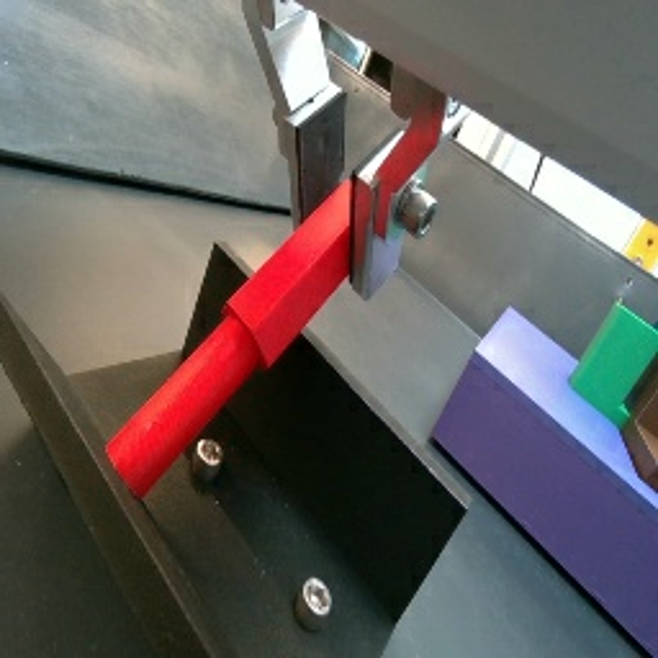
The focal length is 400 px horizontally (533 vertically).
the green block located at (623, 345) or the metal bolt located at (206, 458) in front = metal bolt
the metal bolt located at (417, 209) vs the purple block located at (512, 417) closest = metal bolt
